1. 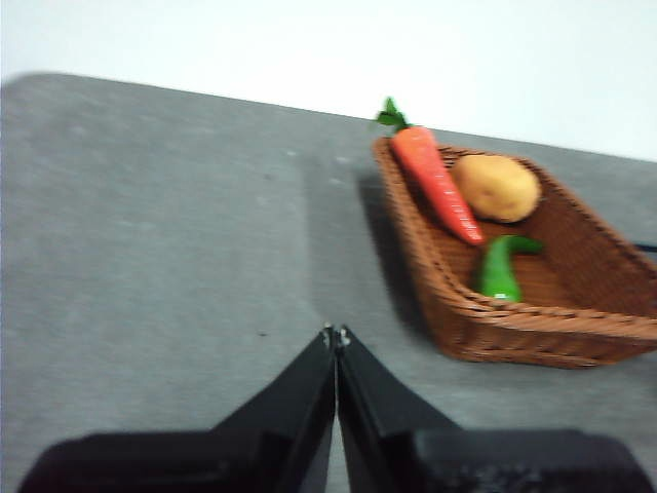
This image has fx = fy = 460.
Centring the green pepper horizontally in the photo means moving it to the left.
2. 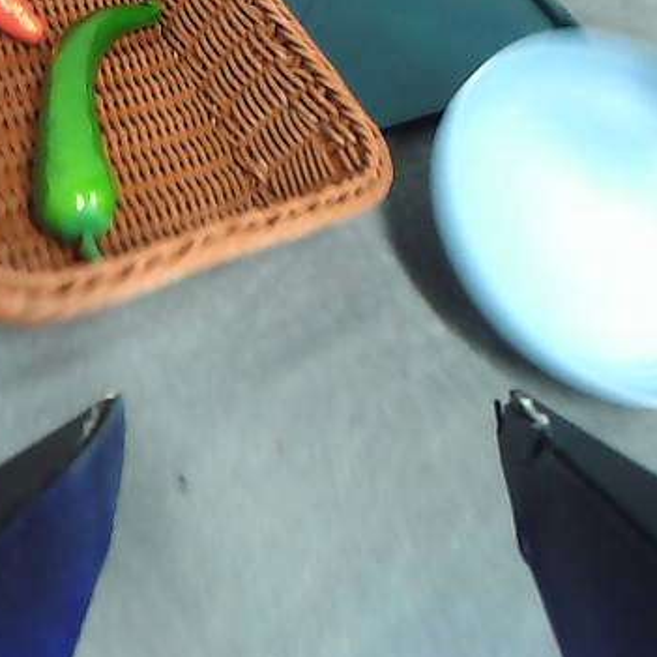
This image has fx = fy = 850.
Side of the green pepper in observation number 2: left.
